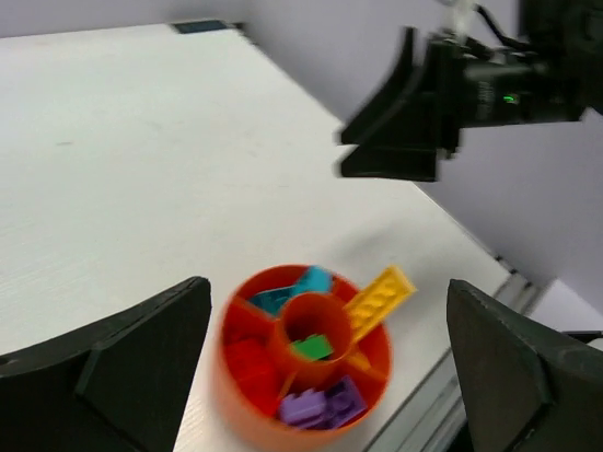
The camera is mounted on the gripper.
Prompt: In a largest-first ranking, would it be wrong to place the purple lego at pixel (302, 409) ahead of the central cup?
Response: yes

Prompt: Centered and lined up on top of the purple lego at pixel (302, 409), would the central cup extend past both ends of it?
Response: yes

